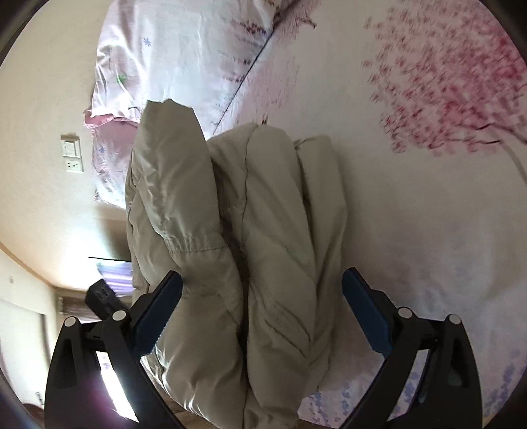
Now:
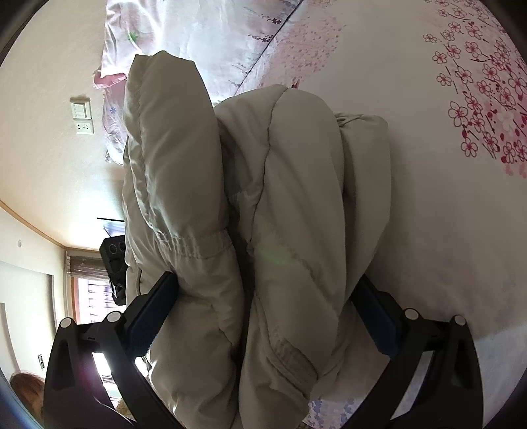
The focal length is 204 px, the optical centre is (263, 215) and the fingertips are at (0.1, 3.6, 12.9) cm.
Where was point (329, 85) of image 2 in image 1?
[291, 119]
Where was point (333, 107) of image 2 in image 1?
[292, 136]
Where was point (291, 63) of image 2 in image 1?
[260, 101]
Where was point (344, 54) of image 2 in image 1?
[301, 90]
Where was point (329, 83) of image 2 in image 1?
[292, 117]
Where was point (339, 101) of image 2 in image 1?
[299, 131]
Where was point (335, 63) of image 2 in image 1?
[295, 99]
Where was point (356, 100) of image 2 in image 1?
[312, 128]
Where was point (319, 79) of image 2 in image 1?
[283, 114]
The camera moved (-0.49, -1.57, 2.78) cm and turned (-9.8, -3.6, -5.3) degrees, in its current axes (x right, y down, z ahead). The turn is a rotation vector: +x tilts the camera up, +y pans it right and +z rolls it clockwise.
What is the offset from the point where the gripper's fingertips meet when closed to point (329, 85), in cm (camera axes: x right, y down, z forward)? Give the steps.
In image 1: (291, 119)
Lens distortion: too large to triangulate
Depth ≈ 13.1 cm
Right of the camera ≈ 5.2 cm
Down from the camera ≈ -10.2 cm
From the fingertips = (right, down, depth) - fingertips = (5.2, -10.2, 13.1) - (0.1, 3.6, 12.9) = (5.1, -13.8, 0.2) cm
Is that point where the fingertips would close? no
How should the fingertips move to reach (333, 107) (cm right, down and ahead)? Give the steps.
In image 1: (292, 136)
Lens distortion: too large to triangulate
Depth ≈ 12.8 cm
Right of the camera ≈ 5.1 cm
Down from the camera ≈ -7.9 cm
From the fingertips = (right, down, depth) - fingertips = (5.1, -7.9, 12.8) - (0.1, 3.6, 12.9) = (5.0, -11.5, -0.1) cm
Is that point where the fingertips would close? no
